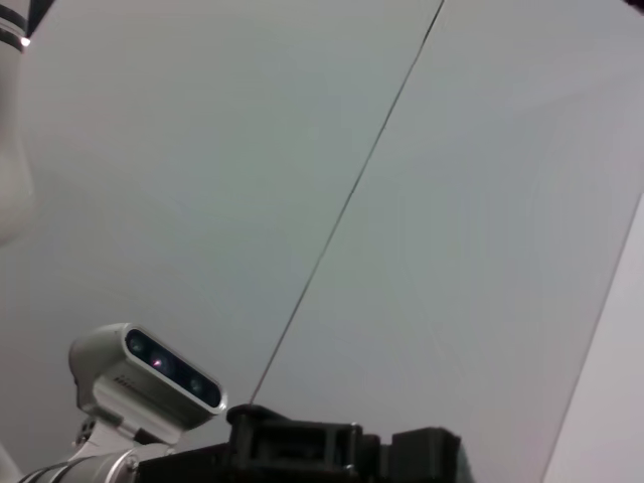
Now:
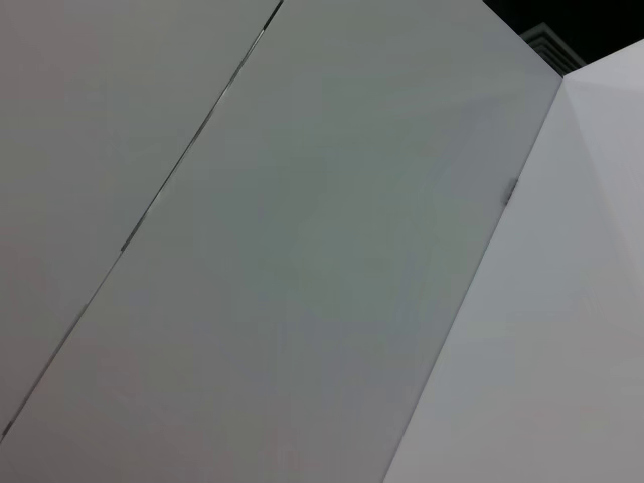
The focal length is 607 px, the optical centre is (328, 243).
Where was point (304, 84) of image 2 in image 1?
[465, 71]
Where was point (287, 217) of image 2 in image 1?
[460, 187]
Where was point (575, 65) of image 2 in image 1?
out of view
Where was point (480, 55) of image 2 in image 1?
[616, 29]
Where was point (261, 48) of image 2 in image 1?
[427, 45]
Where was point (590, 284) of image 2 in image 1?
out of view
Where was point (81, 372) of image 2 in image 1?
[312, 323]
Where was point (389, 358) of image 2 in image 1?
[560, 306]
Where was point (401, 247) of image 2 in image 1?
[561, 206]
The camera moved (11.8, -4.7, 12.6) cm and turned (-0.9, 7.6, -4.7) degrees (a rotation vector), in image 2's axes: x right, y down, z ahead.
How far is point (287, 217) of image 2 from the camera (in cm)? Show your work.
Match in image 1: (460, 187)
Lens distortion: small
Without the rotation = (460, 187) rotated by (0.9, -7.6, 4.7) degrees = (382, 186)
Parallax in x = 382 − 287 = 95 px
Pixels from centre = 382 − 328 = 54 px
Depth = (focal length × move right − pixels from centre × move ahead) ÷ parallax = (607 × 11.8 − 54 × 12.6) ÷ 95 = (7162.6 − 680.4) ÷ 95 = 6482.2 ÷ 95 = 68.2 cm
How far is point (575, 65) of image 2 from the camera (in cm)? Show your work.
Match in image 1: out of view, so can't triangulate
Depth by eye ≈ 248.3 cm
